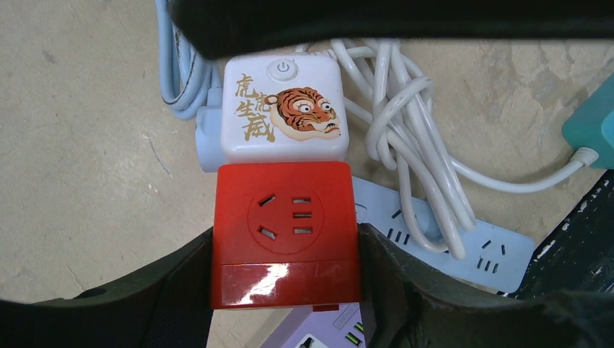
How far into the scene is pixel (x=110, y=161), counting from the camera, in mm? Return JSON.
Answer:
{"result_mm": 223}
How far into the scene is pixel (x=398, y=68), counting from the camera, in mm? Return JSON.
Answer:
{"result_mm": 189}
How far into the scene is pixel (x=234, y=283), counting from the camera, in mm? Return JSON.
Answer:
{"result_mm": 114}
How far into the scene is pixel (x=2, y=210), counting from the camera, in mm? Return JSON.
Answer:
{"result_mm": 222}
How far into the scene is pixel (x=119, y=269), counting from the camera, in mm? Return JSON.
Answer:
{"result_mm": 231}
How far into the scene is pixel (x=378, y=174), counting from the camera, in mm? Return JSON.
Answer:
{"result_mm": 231}
